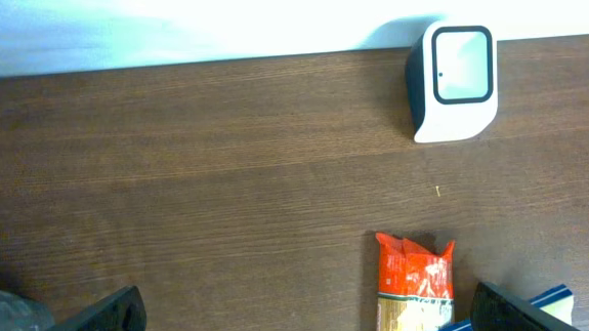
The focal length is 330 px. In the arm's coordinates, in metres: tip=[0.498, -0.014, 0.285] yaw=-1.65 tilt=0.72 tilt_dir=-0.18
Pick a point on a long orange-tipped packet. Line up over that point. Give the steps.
Long orange-tipped packet: pixel (415, 282)
Spot straight below the gripper: (287, 280)
Error right in the image: about 0.136 m
Error up in the image: about 0.000 m
Image right, in the arm's axes = (cos(yaw), sin(yaw)) = (cos(-1.65), sin(-1.65)) = (-0.079, -0.997)
Image up, in the arm's axes = (-sin(yaw), cos(yaw)) = (0.997, -0.079)
Move = error right * image right + error up * image up = 0.136 * (-0.079, -0.997) + 0.000 * (0.997, -0.079) = (-0.011, -0.136) m
Goal = tip + move = (0.498, -0.014) + (-0.011, -0.136) = (0.487, -0.150) m
Length of the move = sqrt((-0.011)^2 + (-0.136)^2) = 0.136 m
Lined up before moving (within 0.02 m)? 0.136 >= 0.02, so no
